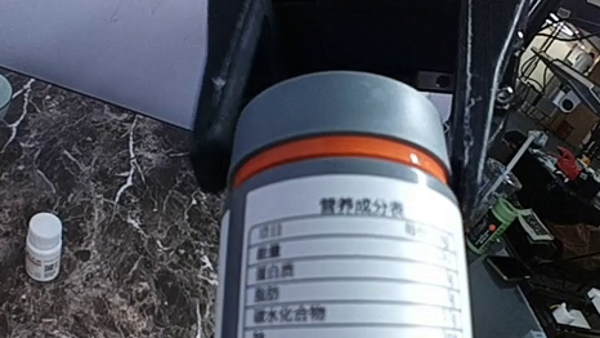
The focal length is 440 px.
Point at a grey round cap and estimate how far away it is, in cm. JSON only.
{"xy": [334, 102], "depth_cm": 7.9}
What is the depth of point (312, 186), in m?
0.07
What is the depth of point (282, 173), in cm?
7.6
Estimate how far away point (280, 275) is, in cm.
6.9
